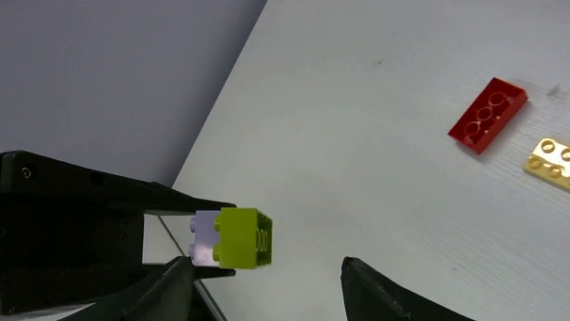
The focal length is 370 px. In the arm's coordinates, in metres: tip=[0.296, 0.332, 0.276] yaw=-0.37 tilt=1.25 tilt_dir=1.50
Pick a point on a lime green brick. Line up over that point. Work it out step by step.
Lime green brick: at (245, 228)
Where the gripper would land: (467, 294)
Error right in the image ≈ -0.036 m
Error up in the image ≈ 0.025 m
Image right, in the arm's axes = (cos(yaw), sin(yaw)) = (cos(-0.37), sin(-0.37)) = (0.932, -0.362)
Image up, in the arm's axes = (-sin(yaw), cos(yaw)) = (0.362, 0.932)
Move = error right * image right + error up * image up = -0.036 * (0.932, -0.362) + 0.025 * (0.362, 0.932) = (-0.025, 0.036) m
Goal = tip + move = (0.296, 0.332) + (-0.025, 0.036) = (0.271, 0.368) m
Distance to move = sqrt((-0.025)^2 + 0.036^2) = 0.044 m
Lined up before the move (within 0.02 m)? 0.044 >= 0.02, so no
